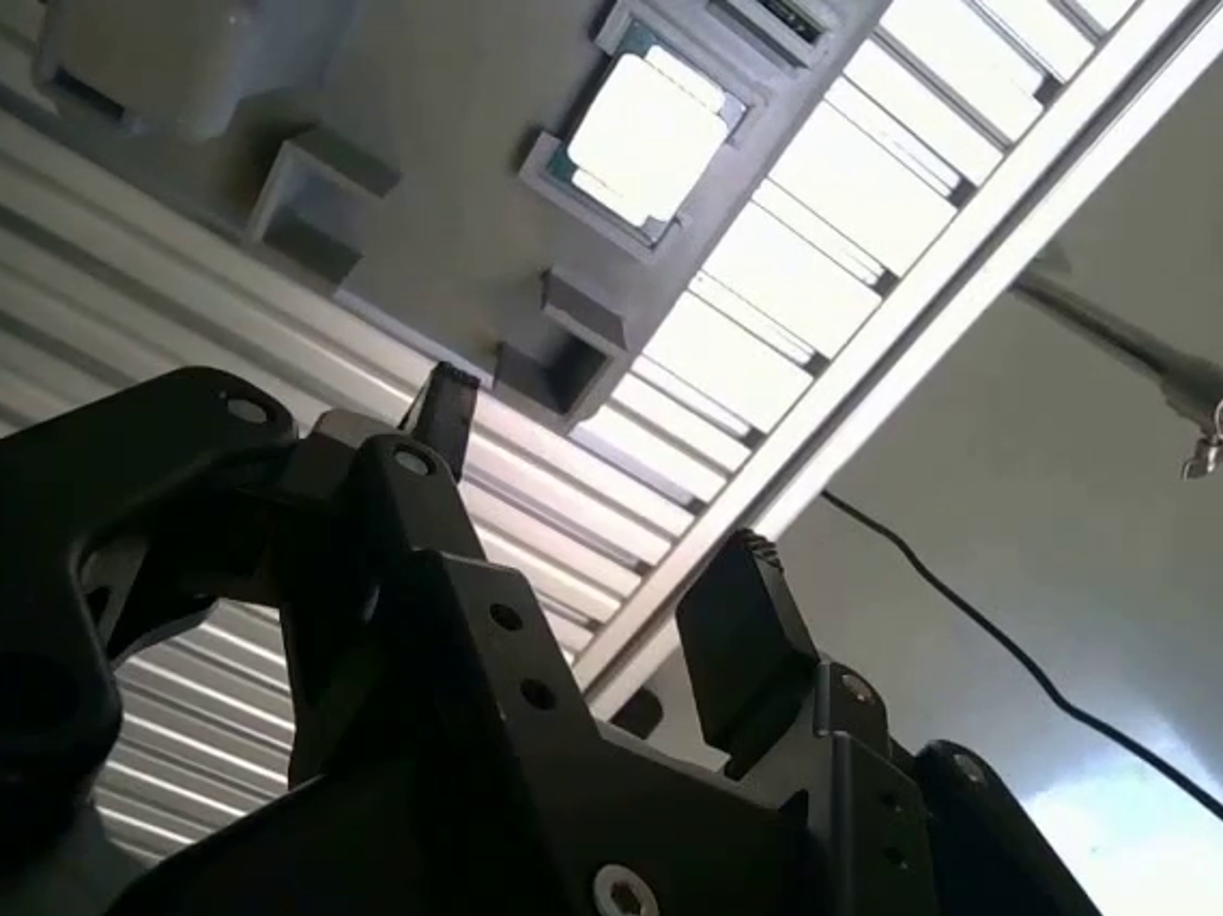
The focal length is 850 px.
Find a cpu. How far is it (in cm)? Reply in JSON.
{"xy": [639, 134], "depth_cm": 27.6}
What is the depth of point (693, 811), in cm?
8.0
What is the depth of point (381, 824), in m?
0.069
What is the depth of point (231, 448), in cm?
9.3
